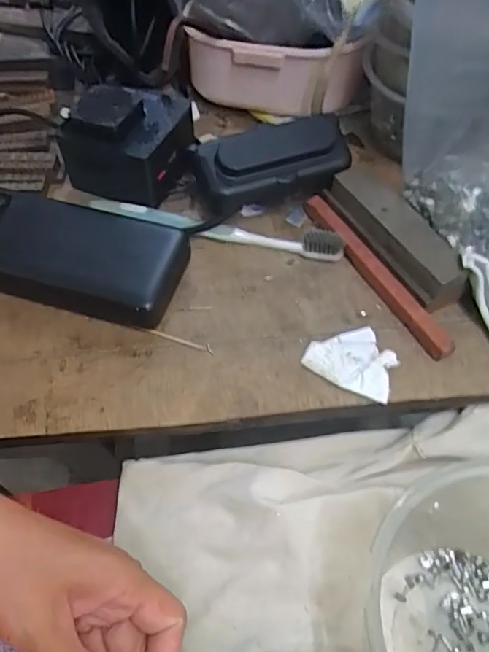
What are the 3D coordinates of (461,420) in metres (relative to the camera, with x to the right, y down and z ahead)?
(0.133, 0.062, 0.320)

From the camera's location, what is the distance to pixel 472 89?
342 mm

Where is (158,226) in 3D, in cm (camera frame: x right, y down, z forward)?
(-6.0, -6.3, 35.1)

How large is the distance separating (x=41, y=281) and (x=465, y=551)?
11.82 inches

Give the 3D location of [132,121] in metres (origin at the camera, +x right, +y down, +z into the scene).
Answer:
(-0.079, -0.135, 0.361)

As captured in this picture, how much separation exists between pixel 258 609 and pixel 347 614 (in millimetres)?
46

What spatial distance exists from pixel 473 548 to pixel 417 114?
26.5 cm

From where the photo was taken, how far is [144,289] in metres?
0.314

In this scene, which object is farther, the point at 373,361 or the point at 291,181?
the point at 291,181

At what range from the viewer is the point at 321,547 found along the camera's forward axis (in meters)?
0.261

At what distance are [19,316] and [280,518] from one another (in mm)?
212

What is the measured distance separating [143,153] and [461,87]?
201 mm

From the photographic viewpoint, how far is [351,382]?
11.93 inches

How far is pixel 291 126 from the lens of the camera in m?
0.371

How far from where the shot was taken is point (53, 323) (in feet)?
1.071

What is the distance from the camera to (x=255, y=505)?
0.271 m

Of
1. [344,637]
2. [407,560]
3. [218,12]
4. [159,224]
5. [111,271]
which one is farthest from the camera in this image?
[218,12]

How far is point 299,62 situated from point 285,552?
341 millimetres

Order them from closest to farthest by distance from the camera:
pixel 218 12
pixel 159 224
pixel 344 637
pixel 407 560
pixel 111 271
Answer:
1. pixel 344 637
2. pixel 407 560
3. pixel 111 271
4. pixel 159 224
5. pixel 218 12

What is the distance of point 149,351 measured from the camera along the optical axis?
0.317 metres

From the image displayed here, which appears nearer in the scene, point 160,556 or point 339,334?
point 160,556

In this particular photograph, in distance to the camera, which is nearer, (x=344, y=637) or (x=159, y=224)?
(x=344, y=637)

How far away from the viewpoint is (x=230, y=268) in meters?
0.360
